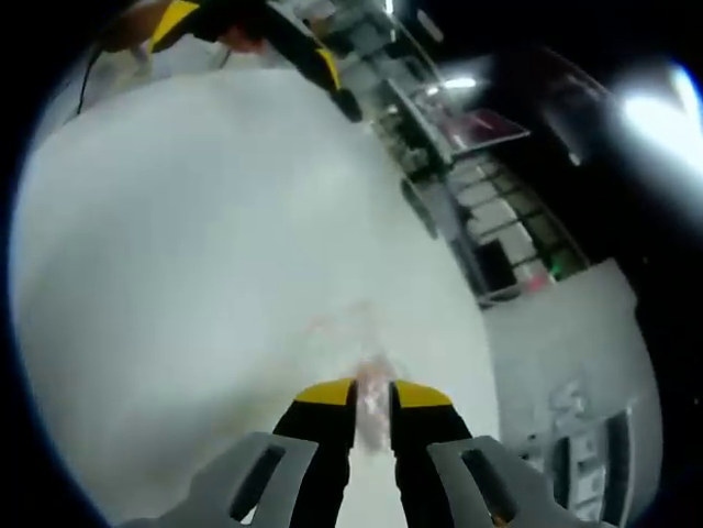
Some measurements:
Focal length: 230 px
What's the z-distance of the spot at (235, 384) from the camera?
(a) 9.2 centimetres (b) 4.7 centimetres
(a) 9.2 centimetres
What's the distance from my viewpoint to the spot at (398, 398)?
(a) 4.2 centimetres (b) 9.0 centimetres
(b) 9.0 centimetres
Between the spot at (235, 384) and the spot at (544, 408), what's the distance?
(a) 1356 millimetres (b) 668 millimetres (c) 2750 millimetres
(c) 2750 millimetres
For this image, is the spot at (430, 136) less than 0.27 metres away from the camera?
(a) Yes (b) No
(b) No
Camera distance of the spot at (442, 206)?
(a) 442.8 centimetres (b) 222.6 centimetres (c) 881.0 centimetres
(b) 222.6 centimetres
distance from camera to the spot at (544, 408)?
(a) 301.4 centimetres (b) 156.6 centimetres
(b) 156.6 centimetres
